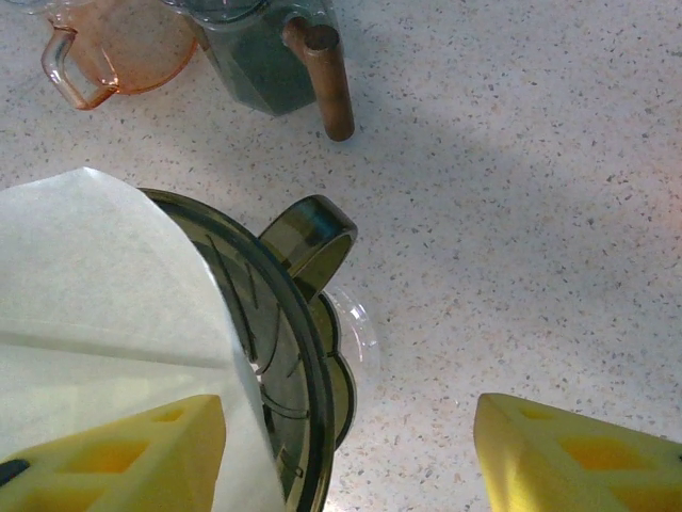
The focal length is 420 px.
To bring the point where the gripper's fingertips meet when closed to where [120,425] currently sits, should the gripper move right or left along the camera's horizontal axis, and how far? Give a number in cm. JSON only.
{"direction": "left", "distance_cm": 4.2}

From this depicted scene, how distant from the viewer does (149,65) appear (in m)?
0.319

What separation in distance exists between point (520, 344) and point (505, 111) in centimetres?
15.5

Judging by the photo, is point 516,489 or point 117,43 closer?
point 516,489

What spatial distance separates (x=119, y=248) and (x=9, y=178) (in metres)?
0.308

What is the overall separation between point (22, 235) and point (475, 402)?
0.241 m

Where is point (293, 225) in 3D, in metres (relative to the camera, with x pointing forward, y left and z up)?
(0.110, 0.013, 0.009)

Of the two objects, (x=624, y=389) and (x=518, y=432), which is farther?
(x=624, y=389)

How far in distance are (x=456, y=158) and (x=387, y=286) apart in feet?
0.323

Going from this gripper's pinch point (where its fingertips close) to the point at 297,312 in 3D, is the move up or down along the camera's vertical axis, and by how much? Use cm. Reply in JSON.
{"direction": "up", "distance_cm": 2.2}

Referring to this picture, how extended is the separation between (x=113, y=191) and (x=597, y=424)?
11.1 centimetres

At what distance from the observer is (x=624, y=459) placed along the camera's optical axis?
6.6 cm

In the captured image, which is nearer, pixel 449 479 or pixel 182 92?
pixel 449 479

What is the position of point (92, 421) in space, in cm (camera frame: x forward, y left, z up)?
(11.9, 7.2, -4.7)

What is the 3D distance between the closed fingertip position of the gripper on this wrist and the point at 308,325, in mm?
23

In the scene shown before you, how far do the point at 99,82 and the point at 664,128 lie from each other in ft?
1.250

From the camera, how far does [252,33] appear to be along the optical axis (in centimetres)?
22.2

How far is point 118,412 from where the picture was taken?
0.392ft

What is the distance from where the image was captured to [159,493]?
64mm

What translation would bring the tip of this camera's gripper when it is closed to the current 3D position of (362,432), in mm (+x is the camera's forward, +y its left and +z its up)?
(167, -11, -73)

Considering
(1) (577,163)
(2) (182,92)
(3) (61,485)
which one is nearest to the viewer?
(3) (61,485)

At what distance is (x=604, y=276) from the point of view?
0.256 m

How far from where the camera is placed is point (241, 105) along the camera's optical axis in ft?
1.014

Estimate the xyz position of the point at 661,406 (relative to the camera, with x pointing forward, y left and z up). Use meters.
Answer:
(0.241, -0.186, -0.086)

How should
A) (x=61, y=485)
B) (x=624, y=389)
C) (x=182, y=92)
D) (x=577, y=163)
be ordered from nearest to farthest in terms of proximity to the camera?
(x=61, y=485)
(x=624, y=389)
(x=577, y=163)
(x=182, y=92)

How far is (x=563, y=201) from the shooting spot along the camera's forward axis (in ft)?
0.877

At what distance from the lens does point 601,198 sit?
264 millimetres
